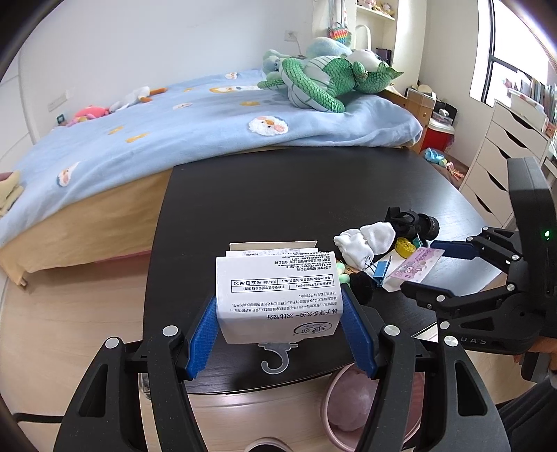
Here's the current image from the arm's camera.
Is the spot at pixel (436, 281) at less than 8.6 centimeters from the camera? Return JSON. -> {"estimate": false}
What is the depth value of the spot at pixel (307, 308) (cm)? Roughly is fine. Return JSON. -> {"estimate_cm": 10}
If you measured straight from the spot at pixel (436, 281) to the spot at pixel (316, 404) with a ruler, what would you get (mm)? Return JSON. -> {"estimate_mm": 422}
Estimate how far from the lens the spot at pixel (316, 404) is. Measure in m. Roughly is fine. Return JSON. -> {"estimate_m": 0.40}
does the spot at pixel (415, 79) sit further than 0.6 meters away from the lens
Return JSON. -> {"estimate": true}
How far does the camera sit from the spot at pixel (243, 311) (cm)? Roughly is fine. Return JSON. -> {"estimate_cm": 10}
